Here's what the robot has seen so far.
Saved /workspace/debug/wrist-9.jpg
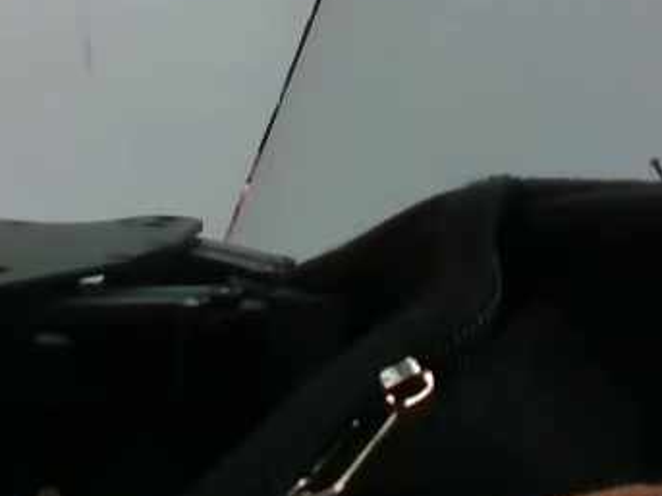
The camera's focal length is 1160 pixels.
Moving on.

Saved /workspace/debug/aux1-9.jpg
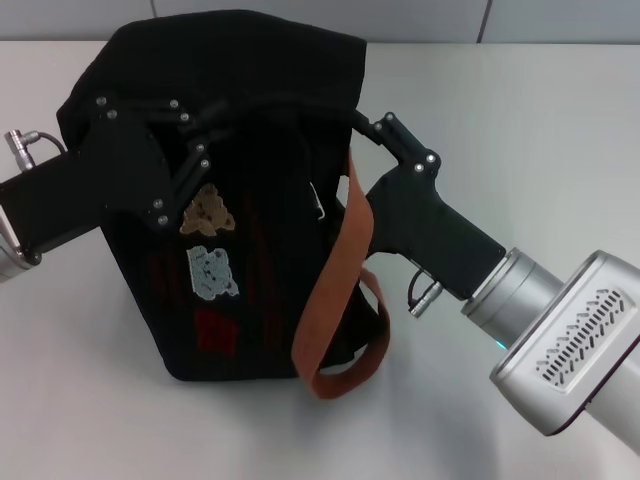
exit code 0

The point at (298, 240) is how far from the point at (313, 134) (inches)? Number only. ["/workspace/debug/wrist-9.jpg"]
2.8
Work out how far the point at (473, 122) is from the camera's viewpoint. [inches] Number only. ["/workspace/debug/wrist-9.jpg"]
27.5
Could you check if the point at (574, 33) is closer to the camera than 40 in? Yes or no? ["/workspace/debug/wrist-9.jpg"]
yes
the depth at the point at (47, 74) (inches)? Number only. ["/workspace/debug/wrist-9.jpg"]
28.7
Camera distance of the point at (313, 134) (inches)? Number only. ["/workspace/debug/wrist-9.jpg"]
29.8
